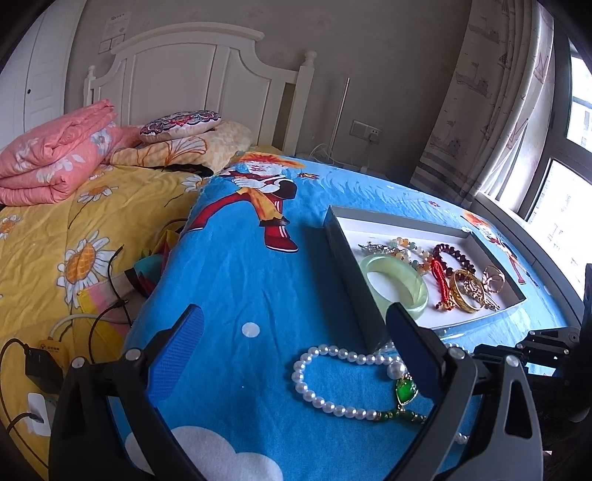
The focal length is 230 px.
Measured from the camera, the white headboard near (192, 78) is 87.8 centimetres away.
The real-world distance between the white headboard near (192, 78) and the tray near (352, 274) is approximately 127.3 centimetres.
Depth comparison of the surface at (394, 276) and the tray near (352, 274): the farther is the surface at (394, 276).
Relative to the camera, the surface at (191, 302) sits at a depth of 15.6 centimetres.
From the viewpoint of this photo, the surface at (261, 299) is 17.5 centimetres away.
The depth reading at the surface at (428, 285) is 22.5 centimetres.
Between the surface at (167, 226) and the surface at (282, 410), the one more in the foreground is the surface at (282, 410).
